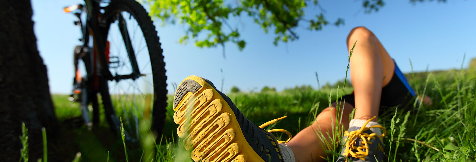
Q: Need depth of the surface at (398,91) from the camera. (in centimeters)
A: 116.6cm
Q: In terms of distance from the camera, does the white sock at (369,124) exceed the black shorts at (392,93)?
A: no
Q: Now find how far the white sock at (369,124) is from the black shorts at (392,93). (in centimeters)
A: 38.7cm
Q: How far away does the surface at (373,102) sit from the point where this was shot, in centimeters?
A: 90.9cm
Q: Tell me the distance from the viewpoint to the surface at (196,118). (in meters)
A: 0.686m
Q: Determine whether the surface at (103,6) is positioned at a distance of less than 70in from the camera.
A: yes
